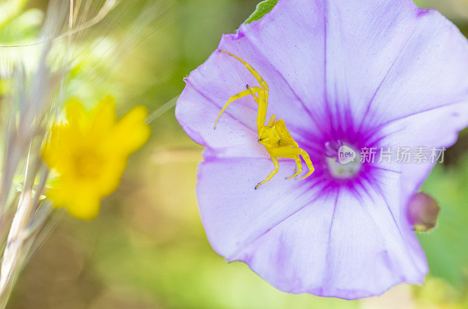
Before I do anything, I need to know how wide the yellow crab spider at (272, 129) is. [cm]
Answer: Roughly 0.9 centimeters
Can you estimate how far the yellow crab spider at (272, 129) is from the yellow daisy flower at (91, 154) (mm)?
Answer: Roughly 51 millimeters
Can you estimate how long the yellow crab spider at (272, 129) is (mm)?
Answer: Roughly 19 millimeters
